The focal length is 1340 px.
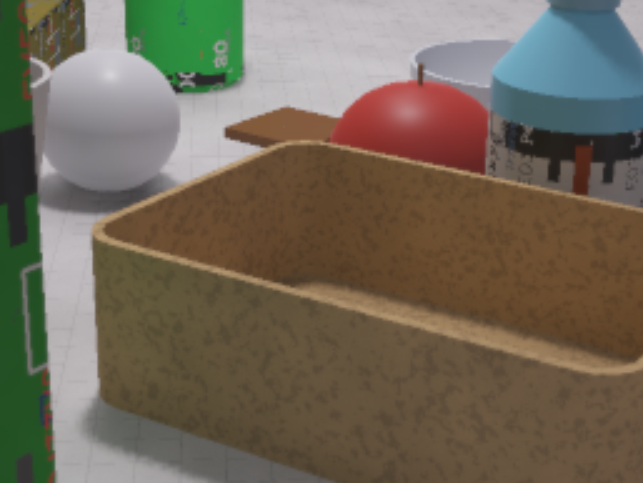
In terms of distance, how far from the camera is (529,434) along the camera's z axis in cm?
38.8

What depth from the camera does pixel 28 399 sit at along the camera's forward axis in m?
0.389

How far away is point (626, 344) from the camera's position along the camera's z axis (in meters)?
0.516

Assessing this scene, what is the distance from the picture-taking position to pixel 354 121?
593mm

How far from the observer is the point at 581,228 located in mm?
511

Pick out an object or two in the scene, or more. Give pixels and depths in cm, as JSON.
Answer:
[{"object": "bin", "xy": [414, 381], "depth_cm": 40.5}, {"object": "ball", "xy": [111, 121], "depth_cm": 64.8}]
